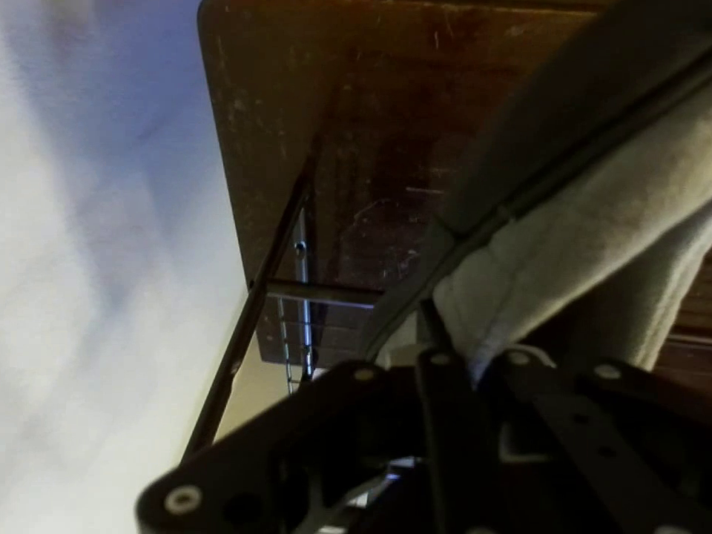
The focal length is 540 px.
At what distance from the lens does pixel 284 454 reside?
9.5cm

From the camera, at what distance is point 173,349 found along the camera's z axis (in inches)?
42.94

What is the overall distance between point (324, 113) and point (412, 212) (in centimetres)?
13.3

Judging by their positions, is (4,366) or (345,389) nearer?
(345,389)

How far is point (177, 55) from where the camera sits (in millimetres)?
944

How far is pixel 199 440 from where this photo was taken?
0.335m

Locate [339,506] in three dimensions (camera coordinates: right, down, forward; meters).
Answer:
(-0.003, 0.050, 0.112)

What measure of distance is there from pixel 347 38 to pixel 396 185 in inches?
5.78

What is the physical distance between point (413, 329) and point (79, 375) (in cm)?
76.3

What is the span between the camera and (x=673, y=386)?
116 millimetres

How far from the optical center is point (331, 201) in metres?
0.555

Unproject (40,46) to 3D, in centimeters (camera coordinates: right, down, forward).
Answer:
(-35.6, -24.9, 61.4)

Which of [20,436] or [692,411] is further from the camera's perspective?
[20,436]

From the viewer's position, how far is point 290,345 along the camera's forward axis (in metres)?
0.717

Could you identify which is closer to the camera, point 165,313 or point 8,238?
point 8,238

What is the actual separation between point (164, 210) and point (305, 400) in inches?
36.73

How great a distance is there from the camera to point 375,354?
185 millimetres
